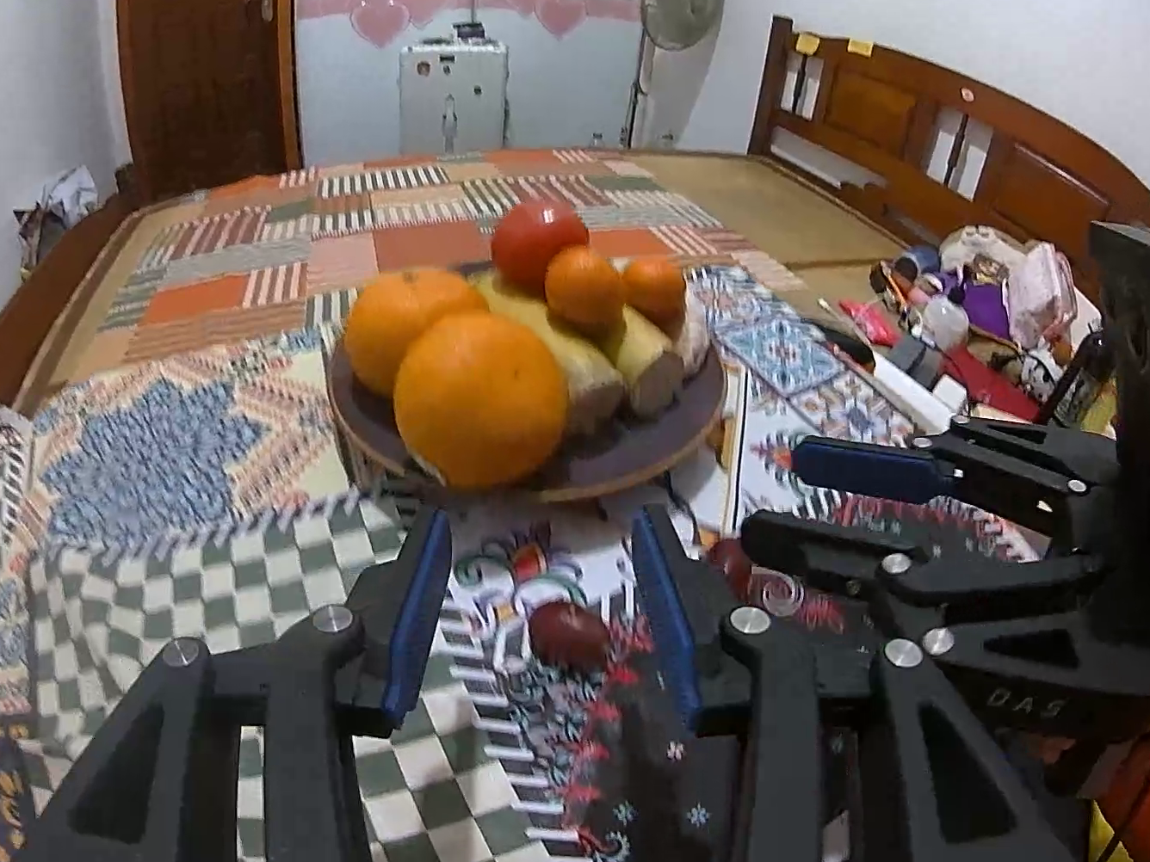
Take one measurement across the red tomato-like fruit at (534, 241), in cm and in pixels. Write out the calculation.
Real size ≈ 4.7 cm
Edges: (502, 276), (566, 207)
Size in the image = √((566 − 502)² + (276 − 207)²) = 94 px
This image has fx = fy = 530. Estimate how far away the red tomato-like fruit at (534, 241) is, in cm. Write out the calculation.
Distance = focal length × real size / size in the image = 530 × 4.7 / 94 = 26.5 cm
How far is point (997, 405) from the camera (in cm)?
56.7
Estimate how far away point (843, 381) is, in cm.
29.8
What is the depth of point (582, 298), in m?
0.225
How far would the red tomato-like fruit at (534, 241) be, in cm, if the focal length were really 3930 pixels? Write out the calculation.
Distance = focal length × real size / size in the image = 3930 × 4.7 / 94 = 196.5 cm
